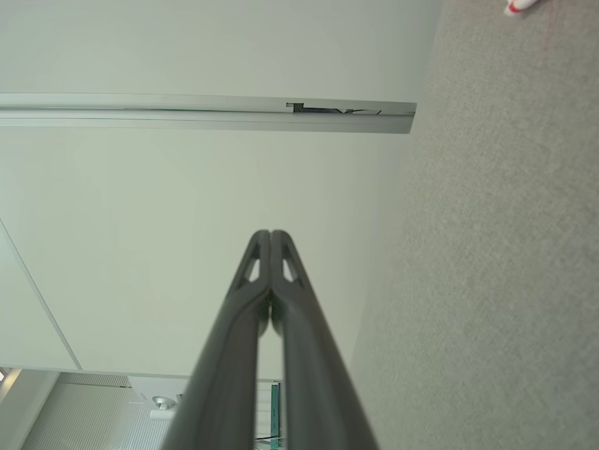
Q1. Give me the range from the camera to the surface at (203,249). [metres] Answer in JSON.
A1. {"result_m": 0.863}

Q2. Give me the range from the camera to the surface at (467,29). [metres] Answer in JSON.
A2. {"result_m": 0.264}

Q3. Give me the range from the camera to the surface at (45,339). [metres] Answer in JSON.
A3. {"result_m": 1.054}

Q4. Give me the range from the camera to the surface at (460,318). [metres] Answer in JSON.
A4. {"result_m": 0.255}

